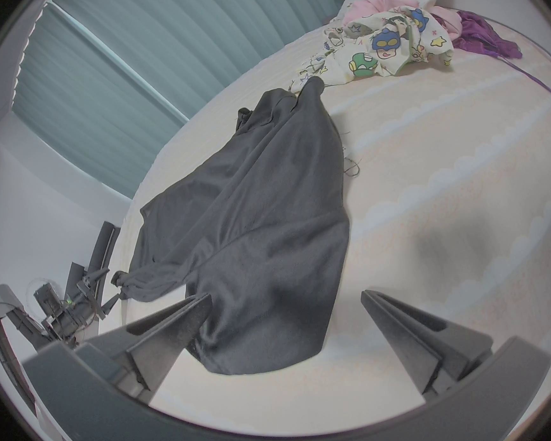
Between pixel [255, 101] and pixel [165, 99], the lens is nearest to pixel [255, 101].
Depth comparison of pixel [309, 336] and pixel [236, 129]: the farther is pixel [236, 129].
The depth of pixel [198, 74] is 97.5 centimeters.
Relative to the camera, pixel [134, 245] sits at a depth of 43.1 centimeters.
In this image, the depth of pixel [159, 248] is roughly 28.7 centimeters.
